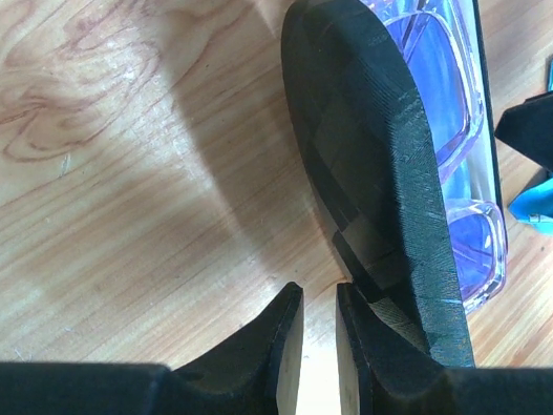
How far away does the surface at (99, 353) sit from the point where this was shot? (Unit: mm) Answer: It's 146 millimeters away.
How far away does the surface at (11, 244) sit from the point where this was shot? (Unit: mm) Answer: It's 124 millimeters away.
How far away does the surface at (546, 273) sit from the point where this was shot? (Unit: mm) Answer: It's 288 millimeters away.
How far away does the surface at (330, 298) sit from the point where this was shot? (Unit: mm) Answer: It's 190 millimeters away.
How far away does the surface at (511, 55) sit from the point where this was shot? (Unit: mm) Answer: It's 199 millimeters away.
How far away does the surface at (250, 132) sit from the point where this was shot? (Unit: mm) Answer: It's 148 millimeters away.
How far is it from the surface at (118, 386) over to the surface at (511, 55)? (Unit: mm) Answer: The distance is about 220 millimeters.
